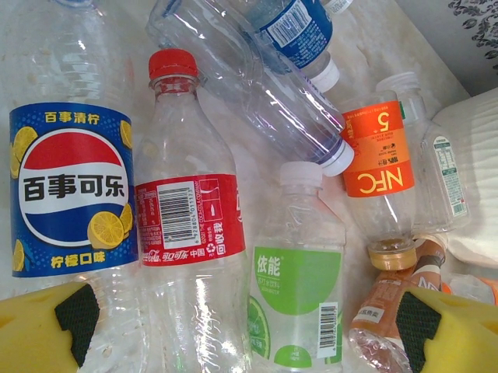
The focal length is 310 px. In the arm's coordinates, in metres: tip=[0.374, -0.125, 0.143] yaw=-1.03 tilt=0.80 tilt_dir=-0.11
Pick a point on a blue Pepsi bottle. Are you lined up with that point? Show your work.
Blue Pepsi bottle: at (70, 202)
Going straight down, the gripper lands at: (167, 274)
Offset right in the image ≈ -0.047 m
Offset up in the image ≈ 0.034 m
Image right, in the arm's axes = (cos(yaw), sin(yaw)) = (cos(-1.03), sin(-1.03)) = (0.515, -0.857)
Image up, in the arm's axes = (-sin(yaw), cos(yaw)) = (0.857, 0.515)
Move = offset right · image right + offset up · image up = -0.047 · (0.515, -0.857) + 0.034 · (0.857, 0.515) = (0.005, 0.058) m
Goal = tip + move = (0.374, -0.125) + (0.005, 0.058) = (0.379, -0.067) m
Distance to move = √(0.005² + 0.058²) = 0.058 m
Lined up (within 0.02 m)? 0.058 ≥ 0.02, so no
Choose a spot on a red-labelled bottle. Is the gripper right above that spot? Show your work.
Red-labelled bottle: at (187, 217)
Going straight down, the gripper lands at: (167, 274)
Offset right in the image ≈ 0.006 m
Offset up in the image ≈ 0.029 m
Image right, in the arm's axes = (cos(yaw), sin(yaw)) = (cos(-1.03), sin(-1.03)) = (0.515, -0.857)
Image up, in the arm's axes = (-sin(yaw), cos(yaw)) = (0.857, 0.515)
Move = offset right · image right + offset up · image up = 0.006 · (0.515, -0.857) + 0.029 · (0.857, 0.515) = (0.028, 0.010) m
Goal = tip + move = (0.374, -0.125) + (0.028, 0.010) = (0.402, -0.115) m
Distance to move = √(0.028² + 0.010²) = 0.030 m
Lined up (within 0.02 m)? 0.030 ≥ 0.02, so no
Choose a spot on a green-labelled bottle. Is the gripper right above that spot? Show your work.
Green-labelled bottle: at (299, 303)
Going straight down, the gripper lands at: (167, 274)
Offset right in the image ≈ 0.084 m
Offset up in the image ≈ -0.023 m
Image right, in the arm's axes = (cos(yaw), sin(yaw)) = (cos(-1.03), sin(-1.03)) = (0.515, -0.857)
Image up, in the arm's axes = (-sin(yaw), cos(yaw)) = (0.857, 0.515)
Move = offset right · image right + offset up · image up = 0.084 · (0.515, -0.857) + (-0.023) · (0.857, 0.515) = (0.024, -0.084) m
Goal = tip + move = (0.374, -0.125) + (0.024, -0.084) = (0.398, -0.209) m
Distance to move = √(0.024² + (-0.084)²) = 0.087 m
Lined up (within 0.02 m)? 0.087 ≥ 0.02, so no
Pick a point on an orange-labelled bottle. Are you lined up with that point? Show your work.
Orange-labelled bottle: at (381, 155)
Going straight down, the gripper lands at: (167, 274)
Offset right in the image ≈ 0.174 m
Offset up in the image ≈ 0.086 m
Image right, in the arm's axes = (cos(yaw), sin(yaw)) = (cos(-1.03), sin(-1.03)) = (0.515, -0.857)
Image up, in the arm's axes = (-sin(yaw), cos(yaw)) = (0.857, 0.515)
Move = offset right · image right + offset up · image up = 0.174 · (0.515, -0.857) + 0.086 · (0.857, 0.515) = (0.163, -0.105) m
Goal = tip + move = (0.374, -0.125) + (0.163, -0.105) = (0.537, -0.230) m
Distance to move = √(0.163² + (-0.105)²) = 0.194 m
Lined up (within 0.02 m)? 0.194 ≥ 0.02, so no
